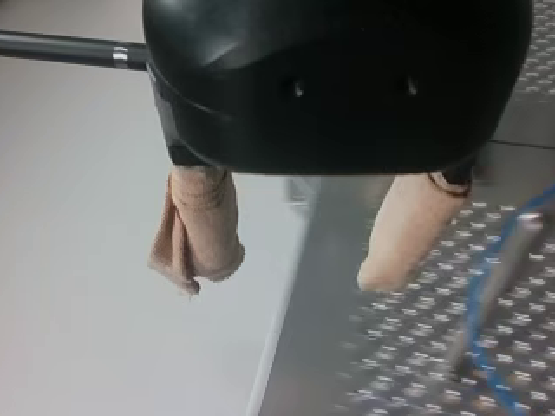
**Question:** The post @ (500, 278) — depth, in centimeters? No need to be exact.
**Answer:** 23

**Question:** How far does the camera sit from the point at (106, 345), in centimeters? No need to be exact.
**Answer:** 99

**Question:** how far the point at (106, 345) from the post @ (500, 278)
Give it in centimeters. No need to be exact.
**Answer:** 89

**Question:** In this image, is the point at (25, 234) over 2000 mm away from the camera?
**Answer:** nope

